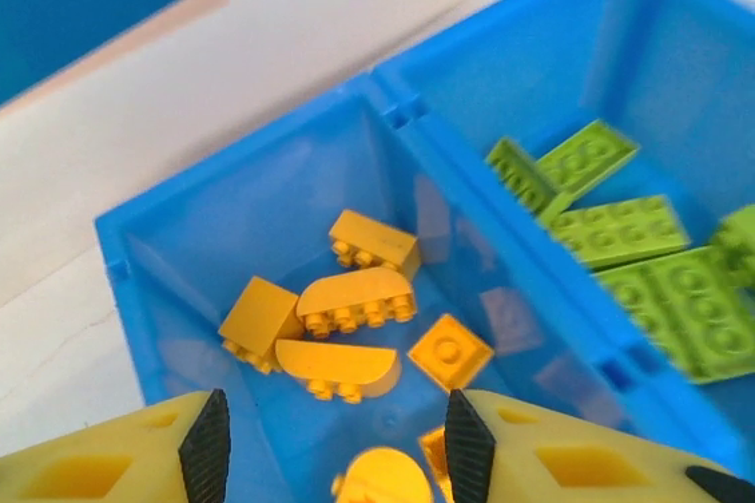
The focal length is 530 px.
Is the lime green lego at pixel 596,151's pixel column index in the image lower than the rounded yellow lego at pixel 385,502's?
no
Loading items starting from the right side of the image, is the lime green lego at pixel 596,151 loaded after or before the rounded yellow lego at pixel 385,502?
before
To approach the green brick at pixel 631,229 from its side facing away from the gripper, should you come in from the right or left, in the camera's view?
right
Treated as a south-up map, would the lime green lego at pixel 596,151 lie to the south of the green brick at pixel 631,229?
yes
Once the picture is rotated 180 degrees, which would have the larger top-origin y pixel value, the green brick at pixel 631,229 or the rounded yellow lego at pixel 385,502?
the green brick
